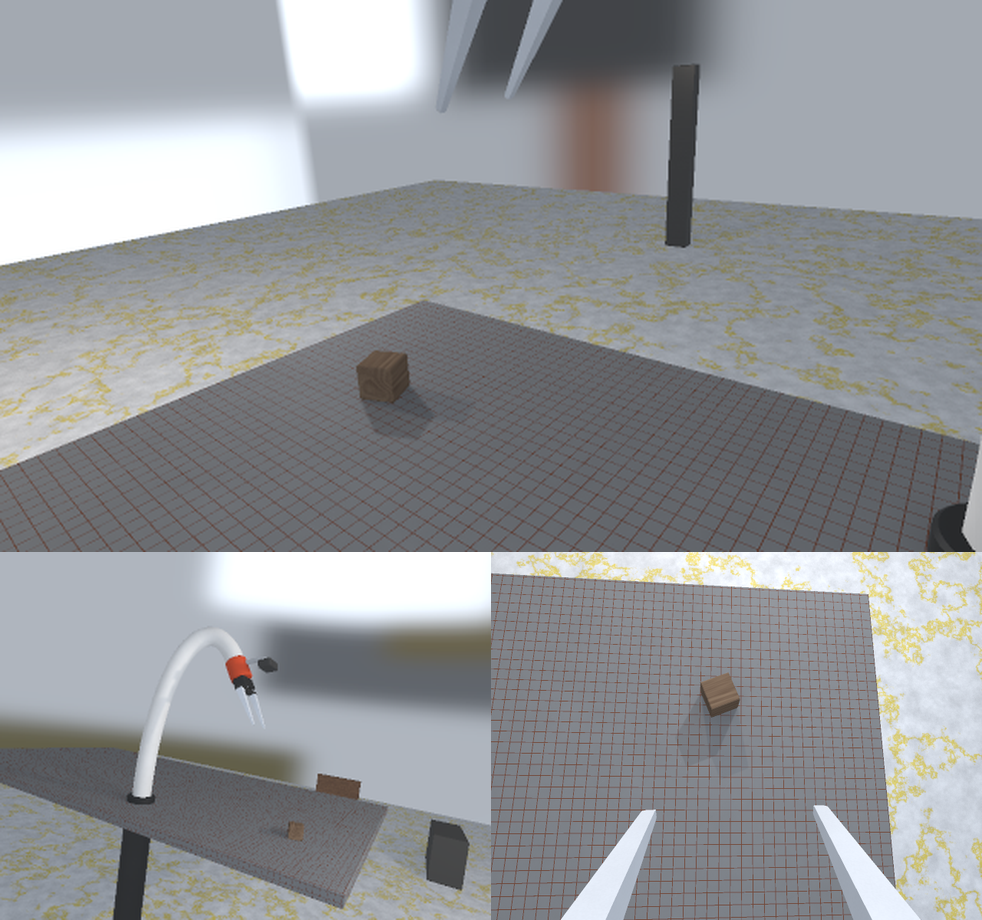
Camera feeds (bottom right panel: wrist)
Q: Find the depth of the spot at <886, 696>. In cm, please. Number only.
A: 118.8
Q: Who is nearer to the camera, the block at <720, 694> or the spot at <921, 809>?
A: block at <720, 694>
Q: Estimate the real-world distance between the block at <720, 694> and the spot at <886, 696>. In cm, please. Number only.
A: 92.0
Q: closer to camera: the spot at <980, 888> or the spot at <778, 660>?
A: spot at <778, 660>
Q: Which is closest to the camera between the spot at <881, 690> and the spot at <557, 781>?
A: spot at <557, 781>
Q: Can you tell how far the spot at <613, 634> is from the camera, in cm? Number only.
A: 49.1
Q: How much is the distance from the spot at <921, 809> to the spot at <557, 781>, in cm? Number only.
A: 107.3
